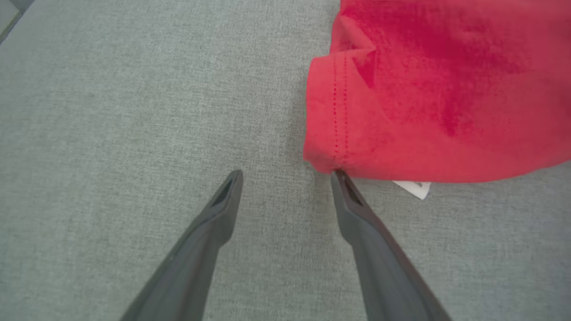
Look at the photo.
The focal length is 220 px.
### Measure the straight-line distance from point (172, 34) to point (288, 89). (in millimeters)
89

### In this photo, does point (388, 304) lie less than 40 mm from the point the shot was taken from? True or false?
False.

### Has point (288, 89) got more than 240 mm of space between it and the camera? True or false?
False.

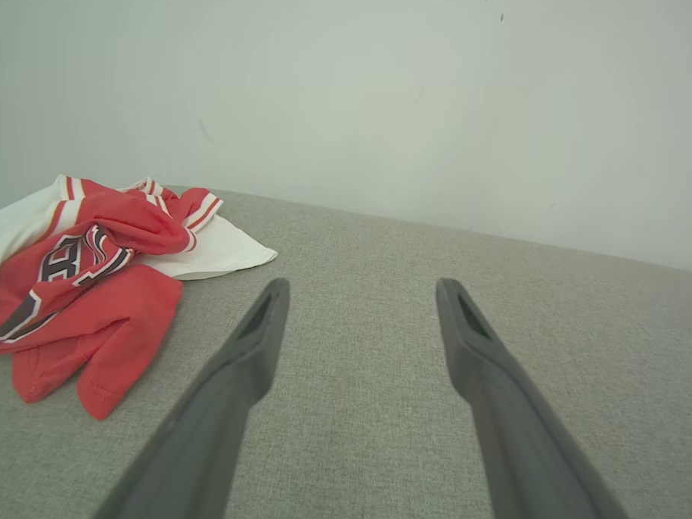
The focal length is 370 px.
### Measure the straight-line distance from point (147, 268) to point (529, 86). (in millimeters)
532

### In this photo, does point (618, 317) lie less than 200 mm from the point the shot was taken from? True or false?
False.

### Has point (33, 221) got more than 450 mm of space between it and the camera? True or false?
False.

